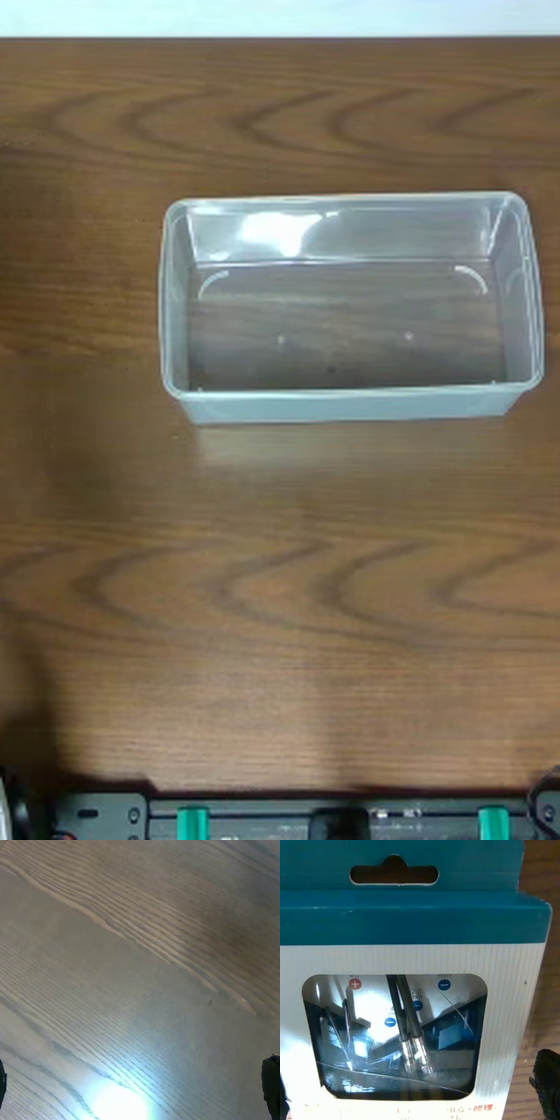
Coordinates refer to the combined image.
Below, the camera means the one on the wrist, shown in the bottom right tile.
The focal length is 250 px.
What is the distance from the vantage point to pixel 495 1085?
82mm

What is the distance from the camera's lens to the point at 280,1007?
0.067 metres

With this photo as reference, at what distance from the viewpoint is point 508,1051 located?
0.251 ft

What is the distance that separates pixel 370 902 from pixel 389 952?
1.3cm

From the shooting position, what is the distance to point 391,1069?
82mm

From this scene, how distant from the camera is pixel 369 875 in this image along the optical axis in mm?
72

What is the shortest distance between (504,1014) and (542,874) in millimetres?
44

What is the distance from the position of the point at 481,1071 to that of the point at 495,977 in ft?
0.105

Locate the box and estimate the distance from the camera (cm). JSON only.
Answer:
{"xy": [390, 941], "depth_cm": 6.1}

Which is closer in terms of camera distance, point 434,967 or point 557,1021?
point 434,967

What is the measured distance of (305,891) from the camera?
70 mm

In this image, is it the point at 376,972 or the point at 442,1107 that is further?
the point at 442,1107

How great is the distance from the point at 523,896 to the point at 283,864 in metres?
0.067

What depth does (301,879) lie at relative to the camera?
7.1cm

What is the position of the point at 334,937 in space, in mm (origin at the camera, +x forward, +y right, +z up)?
(60, -21, 10)

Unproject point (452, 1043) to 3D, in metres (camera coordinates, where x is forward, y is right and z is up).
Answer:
(0.083, 0.010, -0.021)

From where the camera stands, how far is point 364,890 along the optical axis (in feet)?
0.236
